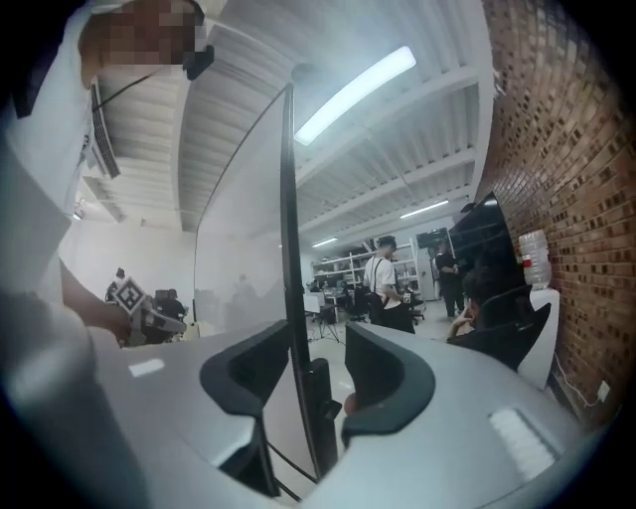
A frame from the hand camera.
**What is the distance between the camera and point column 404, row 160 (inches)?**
78.8 in

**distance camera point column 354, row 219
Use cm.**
435.2 cm

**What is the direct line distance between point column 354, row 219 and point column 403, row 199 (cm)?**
151.2 cm

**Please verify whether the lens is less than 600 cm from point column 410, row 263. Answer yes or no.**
yes

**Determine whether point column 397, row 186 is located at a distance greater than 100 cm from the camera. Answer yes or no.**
yes

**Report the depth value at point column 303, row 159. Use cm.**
192.3 cm

